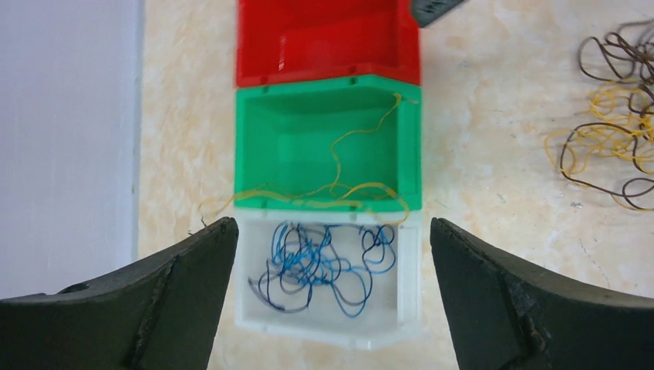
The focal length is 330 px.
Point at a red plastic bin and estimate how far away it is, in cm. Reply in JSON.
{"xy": [309, 40], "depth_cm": 39.6}
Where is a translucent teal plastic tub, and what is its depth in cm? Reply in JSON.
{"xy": [294, 116], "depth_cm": 39.7}
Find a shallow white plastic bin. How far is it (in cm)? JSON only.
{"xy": [387, 323], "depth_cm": 31.8}
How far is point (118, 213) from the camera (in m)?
0.487
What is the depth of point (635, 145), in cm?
29.4
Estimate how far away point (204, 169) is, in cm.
44.3
